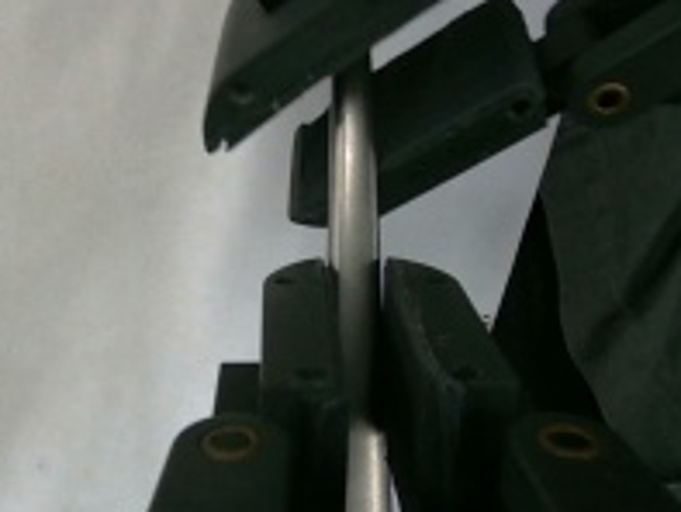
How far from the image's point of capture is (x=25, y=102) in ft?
0.51

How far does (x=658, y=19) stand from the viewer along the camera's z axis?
3.99 inches

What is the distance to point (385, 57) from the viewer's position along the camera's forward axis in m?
0.18

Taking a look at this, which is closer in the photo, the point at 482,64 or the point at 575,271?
the point at 482,64

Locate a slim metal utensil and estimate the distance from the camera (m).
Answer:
(354, 202), 0.094 m

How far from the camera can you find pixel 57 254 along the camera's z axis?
0.16 metres

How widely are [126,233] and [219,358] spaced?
0.112 feet

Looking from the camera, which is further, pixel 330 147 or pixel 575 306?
pixel 575 306

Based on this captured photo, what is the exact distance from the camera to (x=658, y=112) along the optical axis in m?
0.26

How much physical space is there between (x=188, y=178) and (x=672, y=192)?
174 millimetres

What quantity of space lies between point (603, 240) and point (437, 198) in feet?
0.32

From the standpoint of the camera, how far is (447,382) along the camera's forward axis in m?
0.07

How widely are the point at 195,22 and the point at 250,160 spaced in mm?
33

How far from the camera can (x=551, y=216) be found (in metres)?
0.25

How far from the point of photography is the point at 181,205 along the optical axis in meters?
0.16

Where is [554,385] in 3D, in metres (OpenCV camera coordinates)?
(0.071, 0.043, 0.254)

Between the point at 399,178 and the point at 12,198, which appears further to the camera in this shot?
the point at 12,198

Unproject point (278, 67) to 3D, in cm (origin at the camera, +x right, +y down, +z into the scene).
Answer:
(-0.8, -2.2, 8.9)
